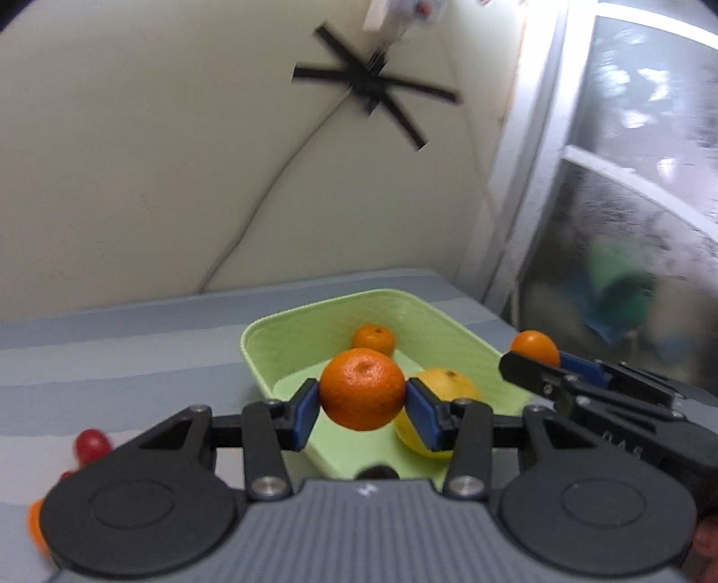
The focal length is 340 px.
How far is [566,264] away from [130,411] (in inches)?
22.51

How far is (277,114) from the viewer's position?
0.296 meters

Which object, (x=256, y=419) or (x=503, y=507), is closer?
(x=503, y=507)

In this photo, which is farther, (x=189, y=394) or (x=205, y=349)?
(x=205, y=349)

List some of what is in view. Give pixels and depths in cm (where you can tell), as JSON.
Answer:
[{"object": "green basket", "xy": [260, 341], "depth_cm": 24.1}, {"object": "black tape cross", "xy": [372, 85], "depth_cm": 31.5}, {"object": "yellow lemon", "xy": [441, 379], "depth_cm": 20.7}, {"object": "orange mandarin", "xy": [362, 388], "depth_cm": 13.1}, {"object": "small mandarin", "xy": [373, 339], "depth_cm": 28.2}, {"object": "frosted glass door", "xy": [628, 202]}]

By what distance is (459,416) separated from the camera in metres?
0.102

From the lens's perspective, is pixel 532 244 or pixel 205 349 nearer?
pixel 205 349

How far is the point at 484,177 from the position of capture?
1.593 feet

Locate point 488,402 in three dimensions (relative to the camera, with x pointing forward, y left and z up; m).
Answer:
(0.255, -0.098, -0.076)

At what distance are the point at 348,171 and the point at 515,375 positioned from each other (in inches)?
12.01

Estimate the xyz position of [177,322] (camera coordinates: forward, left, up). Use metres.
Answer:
(0.305, 0.196, -0.014)

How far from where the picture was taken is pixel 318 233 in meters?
0.405

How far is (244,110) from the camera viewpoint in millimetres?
278

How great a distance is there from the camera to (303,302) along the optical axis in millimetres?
382

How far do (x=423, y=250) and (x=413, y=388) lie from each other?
40.3cm

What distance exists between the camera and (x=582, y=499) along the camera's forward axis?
0.156ft

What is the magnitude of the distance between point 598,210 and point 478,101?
0.235 m

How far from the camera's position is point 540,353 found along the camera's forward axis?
170mm
